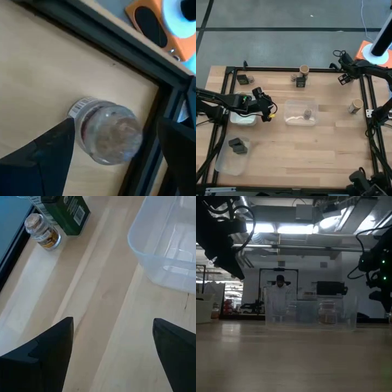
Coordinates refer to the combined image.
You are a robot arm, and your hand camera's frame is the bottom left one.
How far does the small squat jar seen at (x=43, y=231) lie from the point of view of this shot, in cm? about 30 centimeters
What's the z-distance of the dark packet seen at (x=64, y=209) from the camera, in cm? about 27 centimeters
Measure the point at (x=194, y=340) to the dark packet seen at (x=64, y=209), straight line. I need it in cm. about 26 centimeters
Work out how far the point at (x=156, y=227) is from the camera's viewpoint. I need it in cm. about 27 centimeters
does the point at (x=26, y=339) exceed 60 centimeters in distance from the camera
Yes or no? no
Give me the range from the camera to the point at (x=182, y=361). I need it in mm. about 76 millimeters
